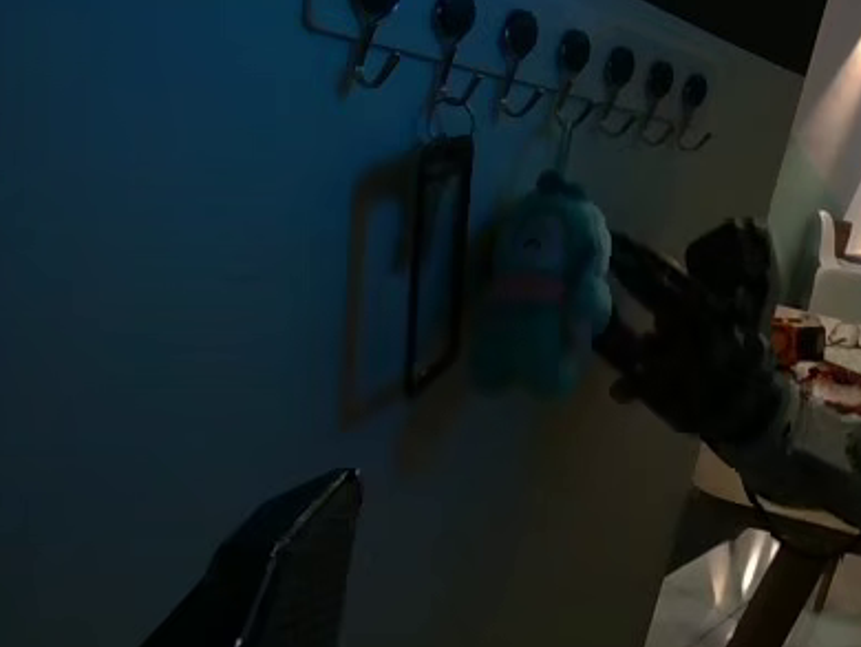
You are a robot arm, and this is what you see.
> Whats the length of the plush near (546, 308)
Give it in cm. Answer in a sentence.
At full length, the plush near (546, 308) measures close to 10.2 cm.
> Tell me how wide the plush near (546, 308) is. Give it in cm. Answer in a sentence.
The breadth of the plush near (546, 308) is about 5.8 cm.
